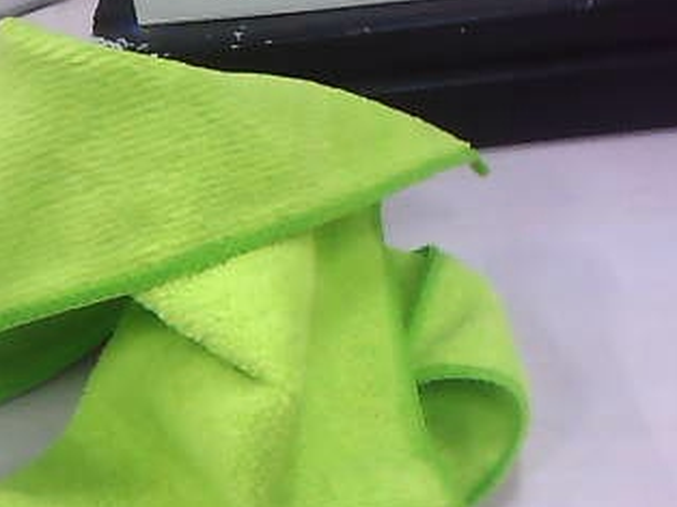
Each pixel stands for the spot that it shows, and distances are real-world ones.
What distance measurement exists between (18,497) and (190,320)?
0.213 ft

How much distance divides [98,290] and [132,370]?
3.5 cm

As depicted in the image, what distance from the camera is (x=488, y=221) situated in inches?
13.34

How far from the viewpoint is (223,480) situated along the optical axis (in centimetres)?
20.1

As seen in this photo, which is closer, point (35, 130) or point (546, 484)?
point (35, 130)

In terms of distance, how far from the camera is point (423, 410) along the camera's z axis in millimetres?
254

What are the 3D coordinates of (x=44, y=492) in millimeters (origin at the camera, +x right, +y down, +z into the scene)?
(-72, 58, 233)

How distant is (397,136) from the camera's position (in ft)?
0.901

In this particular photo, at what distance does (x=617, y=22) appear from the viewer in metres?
0.368

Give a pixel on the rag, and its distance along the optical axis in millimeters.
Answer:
(192, 361), 217 millimeters

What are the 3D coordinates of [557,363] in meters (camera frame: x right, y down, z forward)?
(0.061, 0.031, 0.282)

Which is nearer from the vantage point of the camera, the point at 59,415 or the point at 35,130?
the point at 35,130

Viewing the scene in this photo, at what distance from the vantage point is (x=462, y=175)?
0.362 metres

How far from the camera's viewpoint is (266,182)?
22.1 centimetres

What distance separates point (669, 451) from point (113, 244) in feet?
0.487

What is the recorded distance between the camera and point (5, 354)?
0.916 ft

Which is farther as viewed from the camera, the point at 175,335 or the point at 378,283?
the point at 378,283

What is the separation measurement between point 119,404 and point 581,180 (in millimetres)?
188
